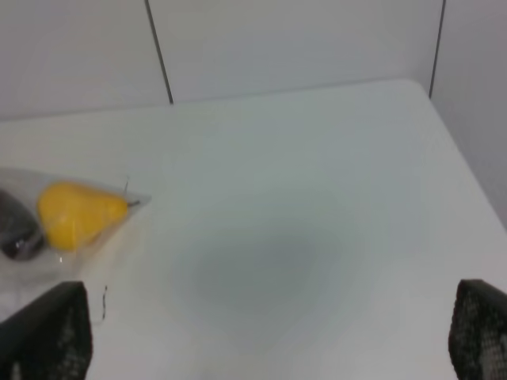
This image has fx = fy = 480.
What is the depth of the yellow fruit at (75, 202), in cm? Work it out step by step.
Actual size: about 7.1 cm
Opposite edges: (61, 181), (97, 235)
Apparent size = sqrt((97 - 61)^2 + (235 - 181)^2) = 65 px
Depth = focal length * actual size / apparent size = 480 * 7.1 / 65 = 52.4 cm
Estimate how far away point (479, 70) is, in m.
0.675
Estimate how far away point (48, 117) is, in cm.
72.3
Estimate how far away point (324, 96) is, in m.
0.699
